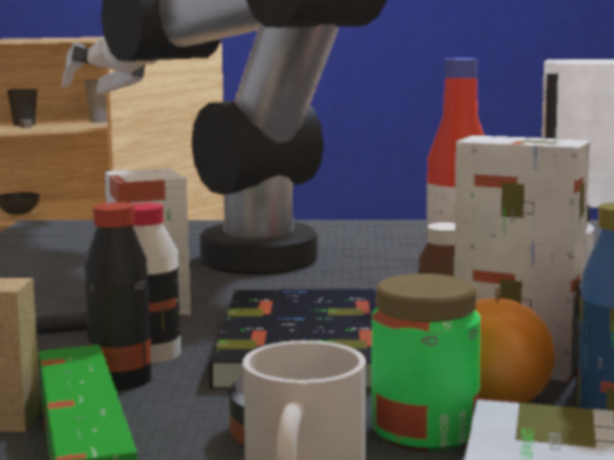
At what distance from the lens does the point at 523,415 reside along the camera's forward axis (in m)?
0.602

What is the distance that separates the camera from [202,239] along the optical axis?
1088mm

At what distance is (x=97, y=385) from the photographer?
0.641 metres

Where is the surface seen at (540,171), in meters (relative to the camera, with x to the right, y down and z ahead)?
(0.170, -0.043, 0.717)

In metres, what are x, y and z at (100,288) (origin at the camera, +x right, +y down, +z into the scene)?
(-0.150, 0.043, 0.714)

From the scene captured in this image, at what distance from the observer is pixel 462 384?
0.615 m

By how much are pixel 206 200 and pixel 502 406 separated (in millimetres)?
2007

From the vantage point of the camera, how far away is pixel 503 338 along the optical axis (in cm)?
65.8

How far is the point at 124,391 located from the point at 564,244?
34.0 cm

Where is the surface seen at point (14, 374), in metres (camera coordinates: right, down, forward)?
(-0.192, 0.095, 0.648)

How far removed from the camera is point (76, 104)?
2.732 metres

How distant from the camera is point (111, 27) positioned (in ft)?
3.738

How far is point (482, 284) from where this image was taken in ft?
2.474

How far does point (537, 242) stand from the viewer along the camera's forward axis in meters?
0.728
